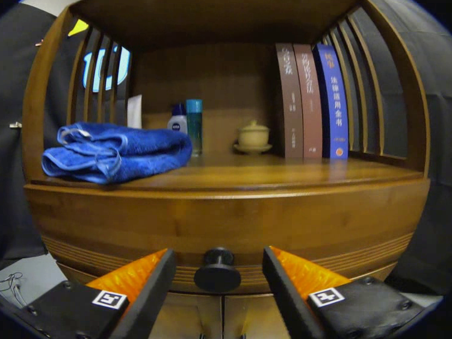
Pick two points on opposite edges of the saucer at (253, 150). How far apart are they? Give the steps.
Physical span ≈ 7.5 cm
Edges: (234, 148), (269, 149)
Apparent span = √((269 − 234)² + (149 − 148)²) = 35 px
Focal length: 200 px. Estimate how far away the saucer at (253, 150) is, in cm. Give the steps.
Distance from the camera = focal length × physical span / apparent span = 200 × 7.5 / 35 = 42.9 cm
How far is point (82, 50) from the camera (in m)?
0.237
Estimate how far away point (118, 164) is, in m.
0.164
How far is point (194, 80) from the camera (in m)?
0.479
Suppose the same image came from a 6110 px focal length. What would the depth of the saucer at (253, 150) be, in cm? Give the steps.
Distance from the camera = focal length × physical span / apparent span = 6110 × 7.5 / 35 = 1309.3 cm
